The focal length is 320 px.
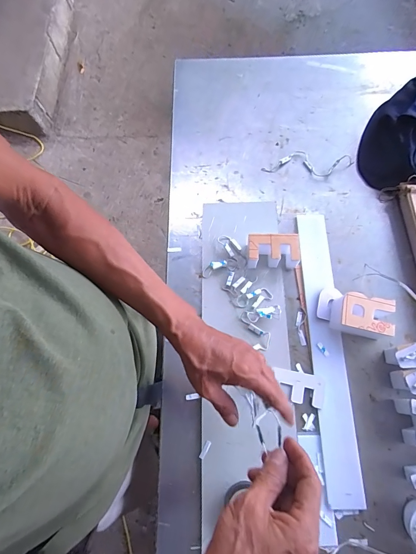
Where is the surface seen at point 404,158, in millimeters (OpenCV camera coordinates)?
(347, -209, 568)

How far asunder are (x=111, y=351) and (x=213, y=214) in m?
0.352

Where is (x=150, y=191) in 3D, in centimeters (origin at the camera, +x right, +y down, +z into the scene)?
(-27.2, -40.3, 151.0)

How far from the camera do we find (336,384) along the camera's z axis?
1.588 feet

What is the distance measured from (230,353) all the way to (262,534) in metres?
0.165

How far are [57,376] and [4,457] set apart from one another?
0.207 feet

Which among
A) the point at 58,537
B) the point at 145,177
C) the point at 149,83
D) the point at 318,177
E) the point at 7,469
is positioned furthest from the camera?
the point at 149,83

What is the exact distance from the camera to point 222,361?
1.189 feet

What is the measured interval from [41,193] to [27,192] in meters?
0.013

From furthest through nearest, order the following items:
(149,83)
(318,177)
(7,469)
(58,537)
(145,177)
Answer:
(149,83)
(145,177)
(318,177)
(58,537)
(7,469)

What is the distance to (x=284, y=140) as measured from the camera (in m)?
0.656

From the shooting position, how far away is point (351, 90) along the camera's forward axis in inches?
27.65

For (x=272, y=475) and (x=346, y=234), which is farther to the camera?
(x=346, y=234)

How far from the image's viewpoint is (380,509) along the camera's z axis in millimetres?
441

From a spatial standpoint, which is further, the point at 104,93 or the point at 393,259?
the point at 104,93

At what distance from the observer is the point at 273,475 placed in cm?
28.8

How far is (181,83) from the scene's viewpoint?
0.716 m

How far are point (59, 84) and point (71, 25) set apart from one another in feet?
1.319

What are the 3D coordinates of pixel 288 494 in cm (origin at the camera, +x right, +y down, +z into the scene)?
(7.7, 21.0, 31.0)

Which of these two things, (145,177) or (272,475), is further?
(145,177)

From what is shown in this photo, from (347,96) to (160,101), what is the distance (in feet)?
4.035

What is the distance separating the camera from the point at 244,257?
56.2 centimetres

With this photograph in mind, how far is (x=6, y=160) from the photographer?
0.957ft
